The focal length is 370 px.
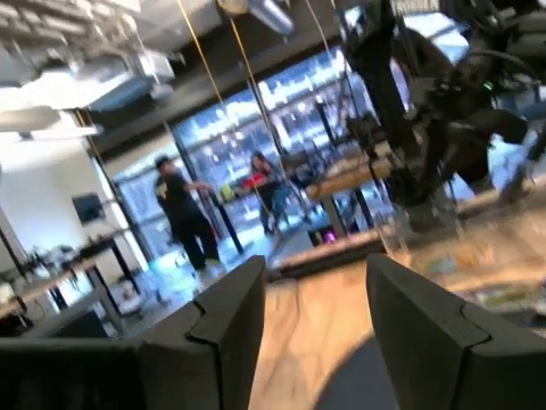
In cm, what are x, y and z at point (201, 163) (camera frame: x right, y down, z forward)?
(-98.6, -57.7, 517.7)

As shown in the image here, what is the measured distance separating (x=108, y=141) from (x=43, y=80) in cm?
145.8

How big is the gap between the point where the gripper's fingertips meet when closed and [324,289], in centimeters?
61.3

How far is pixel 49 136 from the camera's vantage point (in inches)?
184.02

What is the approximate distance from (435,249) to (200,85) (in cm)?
484.7

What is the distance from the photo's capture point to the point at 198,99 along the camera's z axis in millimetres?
4996

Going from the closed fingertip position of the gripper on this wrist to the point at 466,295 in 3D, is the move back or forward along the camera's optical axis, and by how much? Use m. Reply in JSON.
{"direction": "forward", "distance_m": 0.366}

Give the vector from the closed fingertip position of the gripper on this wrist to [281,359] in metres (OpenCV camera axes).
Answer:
(-0.001, 0.202, 0.419)

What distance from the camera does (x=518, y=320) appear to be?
0.388 metres

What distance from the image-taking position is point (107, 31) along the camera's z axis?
3.958 metres

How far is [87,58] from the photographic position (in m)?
4.066

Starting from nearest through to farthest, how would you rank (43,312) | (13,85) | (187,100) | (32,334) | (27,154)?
1. (32,334)
2. (43,312)
3. (13,85)
4. (27,154)
5. (187,100)

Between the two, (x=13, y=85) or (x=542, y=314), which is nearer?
(x=542, y=314)

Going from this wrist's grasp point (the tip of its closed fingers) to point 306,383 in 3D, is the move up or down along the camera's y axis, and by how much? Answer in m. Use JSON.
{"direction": "down", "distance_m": 0.200}

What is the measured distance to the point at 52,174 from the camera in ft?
14.992

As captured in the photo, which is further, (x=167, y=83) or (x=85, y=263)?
(x=167, y=83)

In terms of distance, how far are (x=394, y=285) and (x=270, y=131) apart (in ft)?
16.053

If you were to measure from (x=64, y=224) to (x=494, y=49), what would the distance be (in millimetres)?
4812

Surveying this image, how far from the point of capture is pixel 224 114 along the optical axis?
16.282 ft

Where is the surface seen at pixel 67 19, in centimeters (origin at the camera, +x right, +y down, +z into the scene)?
(-196.2, -176.8, 357.1)

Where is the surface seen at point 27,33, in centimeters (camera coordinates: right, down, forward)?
(-226.4, -158.3, 346.0)

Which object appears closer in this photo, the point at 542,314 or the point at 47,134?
the point at 542,314

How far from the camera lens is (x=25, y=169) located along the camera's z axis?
430.1 cm

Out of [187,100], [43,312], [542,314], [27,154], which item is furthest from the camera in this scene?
[187,100]

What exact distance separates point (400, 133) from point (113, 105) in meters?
5.236

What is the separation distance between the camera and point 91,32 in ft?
12.694

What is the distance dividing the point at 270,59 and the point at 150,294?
127.91 inches
